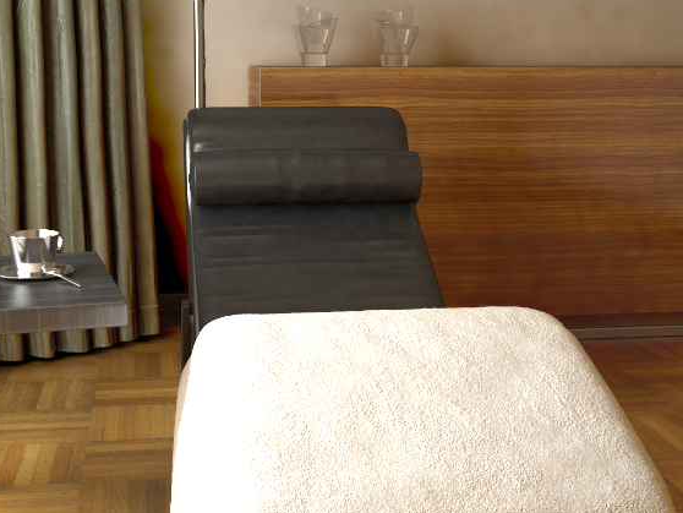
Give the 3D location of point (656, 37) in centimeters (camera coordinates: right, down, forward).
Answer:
(114, -80, 395)

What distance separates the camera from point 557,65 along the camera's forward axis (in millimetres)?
3907

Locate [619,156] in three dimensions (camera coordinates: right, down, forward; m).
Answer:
(0.90, -0.33, 3.54)

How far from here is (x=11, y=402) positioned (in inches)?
115

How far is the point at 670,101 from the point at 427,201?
860mm

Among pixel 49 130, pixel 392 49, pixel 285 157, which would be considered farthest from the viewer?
pixel 392 49

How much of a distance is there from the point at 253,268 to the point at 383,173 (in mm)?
403

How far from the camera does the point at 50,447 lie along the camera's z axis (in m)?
2.60

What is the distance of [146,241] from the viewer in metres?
3.51

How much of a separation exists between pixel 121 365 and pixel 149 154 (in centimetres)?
69

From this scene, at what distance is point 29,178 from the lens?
10.5 ft

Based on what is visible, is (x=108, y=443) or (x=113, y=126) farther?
(x=113, y=126)

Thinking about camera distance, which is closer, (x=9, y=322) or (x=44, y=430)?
(x=9, y=322)

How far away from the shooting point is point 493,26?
12.6 ft

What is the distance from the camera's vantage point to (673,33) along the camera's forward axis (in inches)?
156

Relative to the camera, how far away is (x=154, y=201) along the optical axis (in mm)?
3746

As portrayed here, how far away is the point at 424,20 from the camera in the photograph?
3.79 m

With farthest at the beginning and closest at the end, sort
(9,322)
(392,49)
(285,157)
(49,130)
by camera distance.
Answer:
(392,49)
(49,130)
(285,157)
(9,322)

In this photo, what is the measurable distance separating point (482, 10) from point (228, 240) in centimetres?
169

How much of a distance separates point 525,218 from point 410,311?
5.81 feet

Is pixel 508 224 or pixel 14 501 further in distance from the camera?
pixel 508 224

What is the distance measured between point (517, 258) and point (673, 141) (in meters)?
0.64

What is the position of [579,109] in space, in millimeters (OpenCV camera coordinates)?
(763, -472, 3490)
